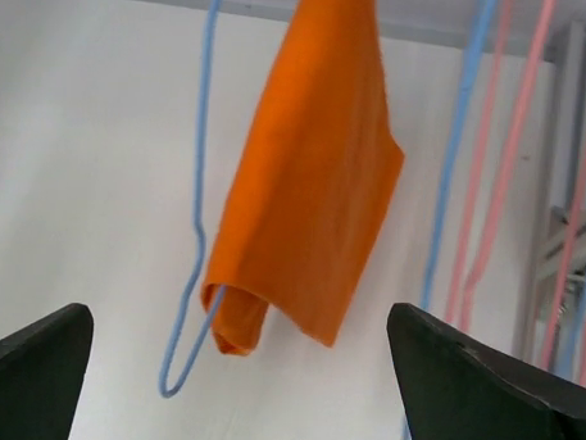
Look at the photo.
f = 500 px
Find the depth of the spot at pixel (185, 159). (Unit: centimeters) Number only. -> 63.2
I want to know how far the spot at pixel (185, 159) is from the spot at pixel (553, 108). (Unit: centimeters) Number only. -> 44.2
Distance from the spot at pixel (164, 132) to the spot at pixel (27, 439) (centimeters)? Number only. -> 58.3
Report the point-to-point distance between the spot at pixel (178, 51) and the spot at pixel (349, 21). (Unit: centimeters) Number only. -> 41.3
The spot at pixel (164, 132) nearer to the lens than the spot at pixel (27, 439)? Write 1 for yes and 0 for no. -> 0
In this picture, how far from the camera is the spot at pixel (553, 108) (centimeters)? Number only. -> 61.4
